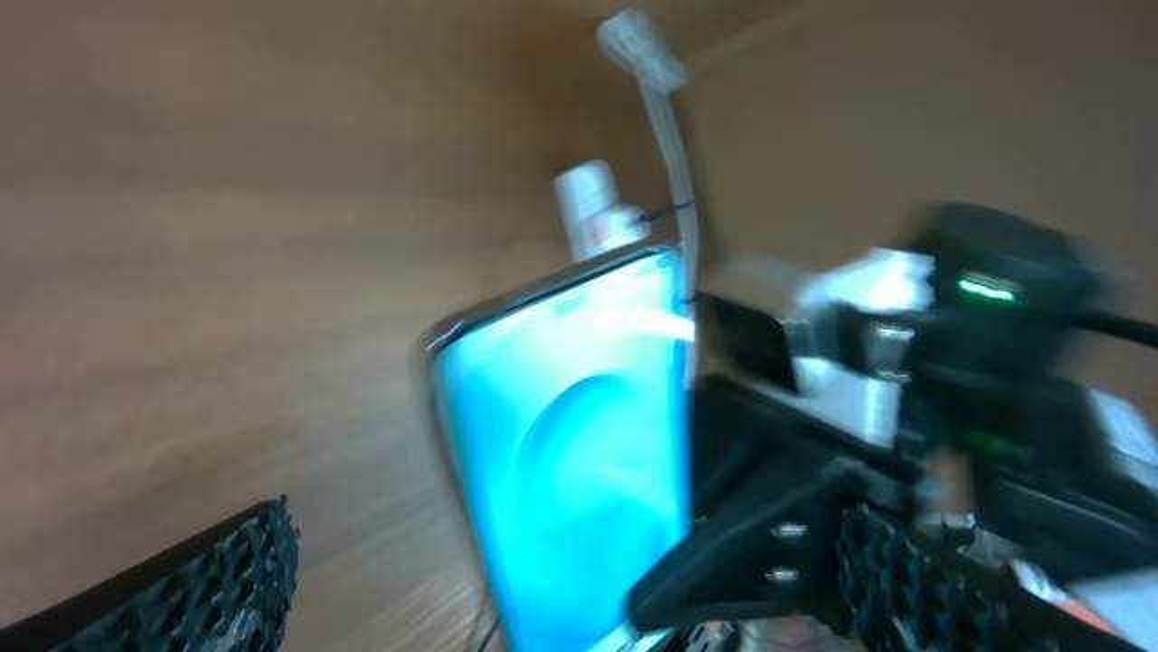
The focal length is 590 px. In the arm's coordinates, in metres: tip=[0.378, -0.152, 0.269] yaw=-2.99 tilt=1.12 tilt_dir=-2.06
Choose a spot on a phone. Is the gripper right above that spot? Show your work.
Phone: pixel (556, 361)
Spot straight below the gripper: (84, 532)
Error right in the picture ≈ 0.023 m
Error up in the picture ≈ 0.039 m
Picture right, in the arm's axes = (cos(yaw), sin(yaw)) = (cos(-2.99), sin(-2.99)) = (-0.989, -0.151)
Picture up, in the arm's axes = (-sin(yaw), cos(yaw)) = (0.151, -0.989)
Move = error right × picture right + error up × picture up = 0.023 × (-0.989, -0.151) + 0.039 × (0.151, -0.989) = (-0.017, -0.042) m
New position = tip + move = (0.378, -0.152) + (-0.017, -0.042) = (0.361, -0.194) m
Length of the move = √((-0.017)² + (-0.042)²) = 0.045 m
Lined up (within 0.02 m)? 0.045 ≥ 0.02, so no
